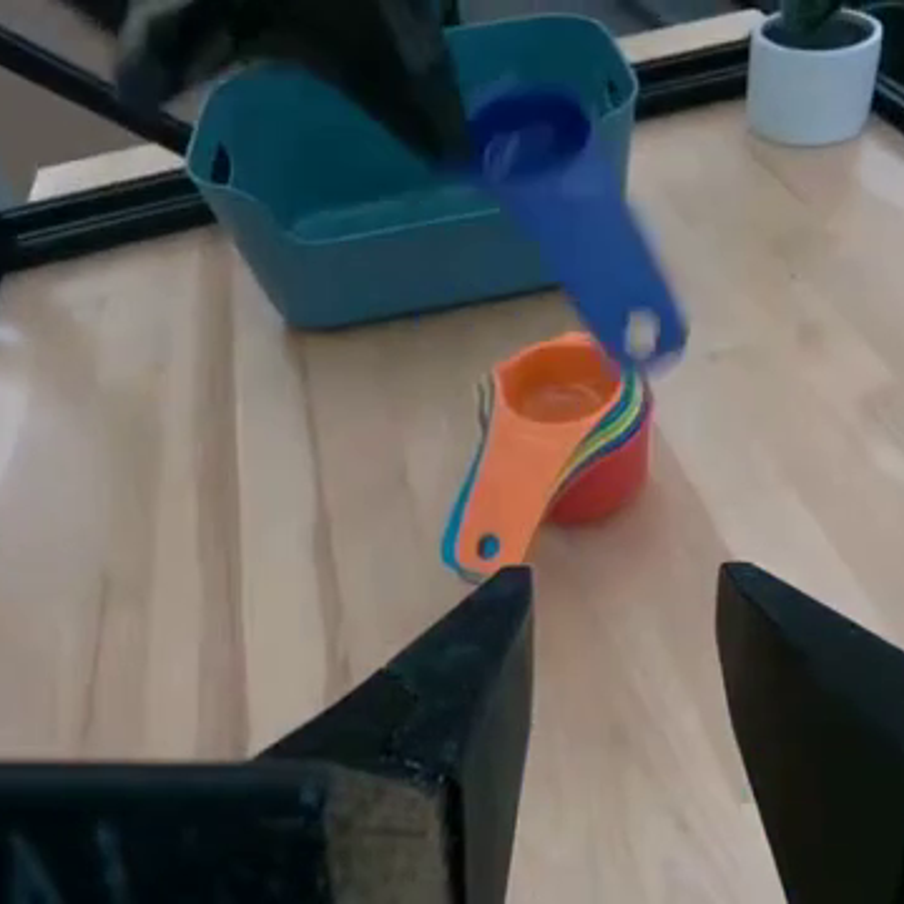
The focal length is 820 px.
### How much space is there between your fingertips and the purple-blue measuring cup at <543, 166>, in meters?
Around 0.205 meters to the purple-blue measuring cup at <543, 166>.

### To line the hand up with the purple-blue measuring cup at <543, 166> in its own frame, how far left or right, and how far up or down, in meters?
To center the purple-blue measuring cup at <543, 166> on the tool axis, the gripper moves 0.010 meters left and 0.052 meters up.

